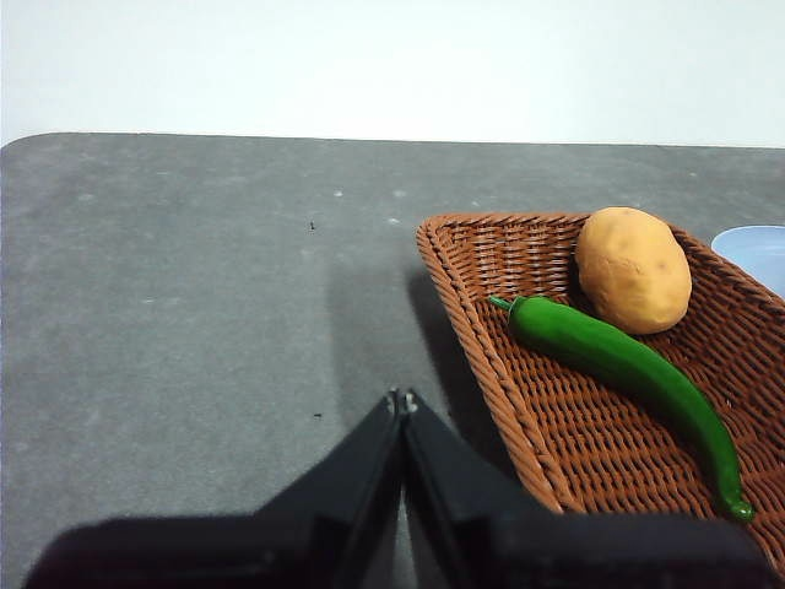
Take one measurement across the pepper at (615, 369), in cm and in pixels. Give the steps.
Actual size ≈ 14.1 cm
Opposite edges: (528, 297), (739, 472)
Size in pixels = sqrt((739 - 528)^2 + (472 - 297)^2) = 274 px
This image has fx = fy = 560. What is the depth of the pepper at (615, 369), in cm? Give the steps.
Distance = focal length * actual size / size in pixels = 560 * 14.1 / 274 = 28.8 cm
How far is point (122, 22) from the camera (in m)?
0.63
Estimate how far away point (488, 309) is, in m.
0.38
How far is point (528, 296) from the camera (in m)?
0.40
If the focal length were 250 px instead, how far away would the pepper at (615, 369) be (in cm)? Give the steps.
Distance = focal length * actual size / size in pixels = 250 * 14.1 / 274 = 12.9 cm
